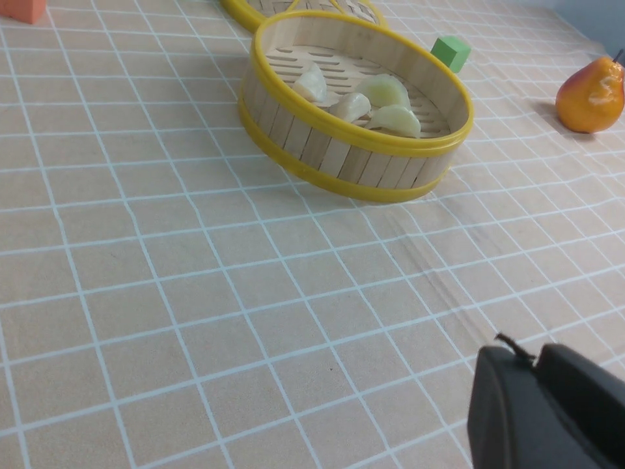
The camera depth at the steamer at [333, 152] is 50.2 centimetres.
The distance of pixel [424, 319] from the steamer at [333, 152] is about 15.9 centimetres.
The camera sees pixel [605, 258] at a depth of 59.4 centimetres.
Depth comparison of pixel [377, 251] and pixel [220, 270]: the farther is pixel [377, 251].
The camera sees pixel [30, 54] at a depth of 52.8 centimetres.
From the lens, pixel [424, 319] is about 45.4 centimetres away.
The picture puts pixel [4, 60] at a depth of 50.8 centimetres.
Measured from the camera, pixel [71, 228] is 40.3 centimetres away.
